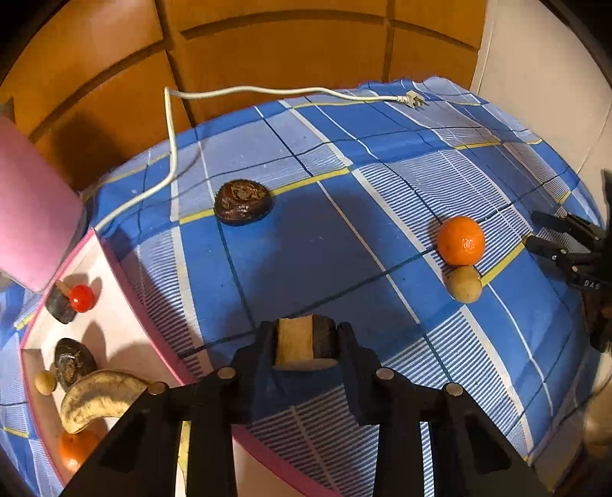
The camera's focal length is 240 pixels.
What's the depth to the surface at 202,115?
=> Approximately 30.2 cm.
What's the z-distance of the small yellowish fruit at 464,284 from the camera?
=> Approximately 13.0 cm.
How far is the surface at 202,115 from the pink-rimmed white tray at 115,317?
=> Approximately 33.3 cm.
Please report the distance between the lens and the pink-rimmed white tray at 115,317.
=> Approximately 13.9 cm.
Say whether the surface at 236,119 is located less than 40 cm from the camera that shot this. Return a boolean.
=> True
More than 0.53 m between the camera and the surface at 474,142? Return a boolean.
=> False
